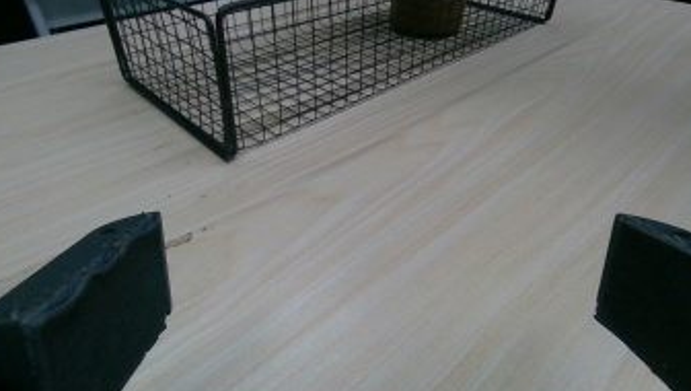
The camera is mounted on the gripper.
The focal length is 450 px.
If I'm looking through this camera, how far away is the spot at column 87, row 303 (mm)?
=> 66 millimeters
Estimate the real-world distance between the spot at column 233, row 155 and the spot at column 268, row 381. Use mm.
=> 136 millimeters
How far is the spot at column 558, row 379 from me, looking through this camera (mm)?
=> 148 millimeters
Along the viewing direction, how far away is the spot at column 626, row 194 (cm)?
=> 22.7 centimeters
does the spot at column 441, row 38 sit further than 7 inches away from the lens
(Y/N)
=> Y
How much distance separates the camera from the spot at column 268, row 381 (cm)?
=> 14.7 centimeters
